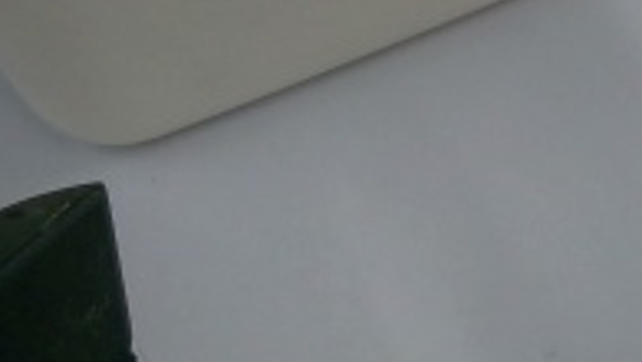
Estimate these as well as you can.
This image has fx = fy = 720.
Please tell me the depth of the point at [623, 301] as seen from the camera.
Depth: 23.4 centimetres.
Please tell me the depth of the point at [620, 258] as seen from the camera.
Depth: 24.1 centimetres.
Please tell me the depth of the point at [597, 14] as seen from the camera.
Depth: 29.4 centimetres.
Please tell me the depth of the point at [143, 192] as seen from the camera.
Depth: 26.5 centimetres.
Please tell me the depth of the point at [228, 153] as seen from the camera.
Depth: 27.1 centimetres.
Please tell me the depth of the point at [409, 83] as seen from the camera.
Depth: 28.2 centimetres.
